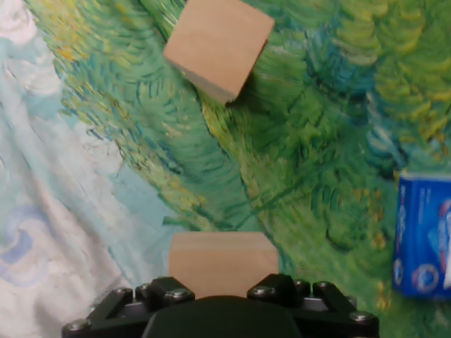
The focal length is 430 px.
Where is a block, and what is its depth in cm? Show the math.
Location: (218, 39)
Edges: (177, 22), (254, 64)
Size in pixels = sqrt((254 - 177)^2 + (64 - 22)^2) = 88 px
True size: about 6.1 cm
Depth = focal length * true size / size in pixels = 430 * 6.1 / 88 = 29.8 cm
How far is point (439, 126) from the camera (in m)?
0.545
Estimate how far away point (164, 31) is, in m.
0.526
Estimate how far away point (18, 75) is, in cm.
52.6
